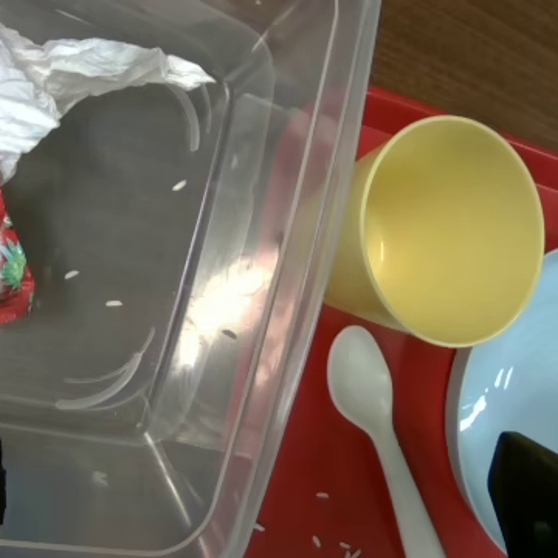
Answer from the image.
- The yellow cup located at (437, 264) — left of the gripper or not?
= Nope
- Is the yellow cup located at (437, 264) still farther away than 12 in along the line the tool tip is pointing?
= Nope
